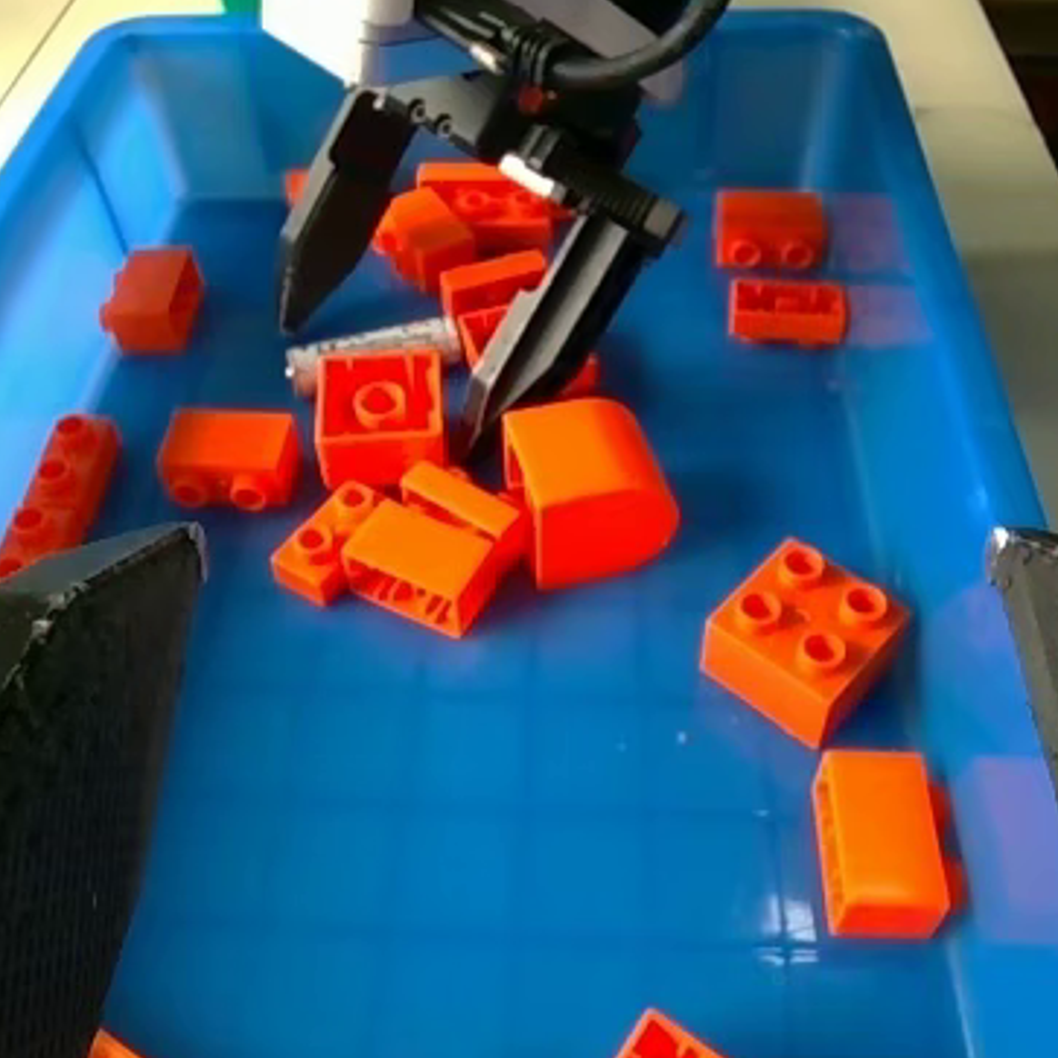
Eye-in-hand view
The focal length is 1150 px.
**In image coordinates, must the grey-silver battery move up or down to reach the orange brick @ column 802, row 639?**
down

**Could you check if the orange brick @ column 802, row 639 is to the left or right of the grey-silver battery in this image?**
right

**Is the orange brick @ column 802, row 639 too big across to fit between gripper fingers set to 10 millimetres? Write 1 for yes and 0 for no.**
1

